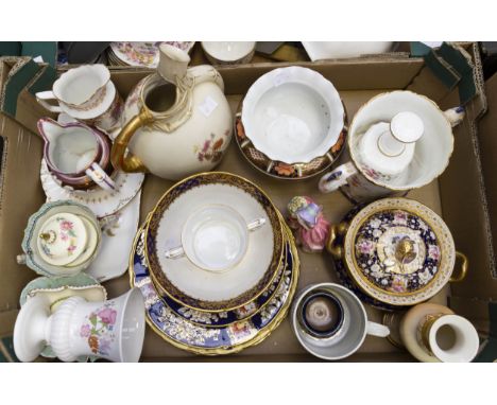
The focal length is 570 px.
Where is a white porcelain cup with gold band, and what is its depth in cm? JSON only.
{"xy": [394, 146], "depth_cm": 75.5}
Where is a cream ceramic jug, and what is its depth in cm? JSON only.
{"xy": [174, 120], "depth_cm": 68.9}
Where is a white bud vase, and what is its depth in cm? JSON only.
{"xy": [82, 328], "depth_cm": 68.9}
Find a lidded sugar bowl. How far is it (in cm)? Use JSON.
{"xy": [395, 251], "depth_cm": 74.4}
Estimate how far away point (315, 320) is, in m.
0.793
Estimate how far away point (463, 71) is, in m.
0.800
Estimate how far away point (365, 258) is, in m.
0.749
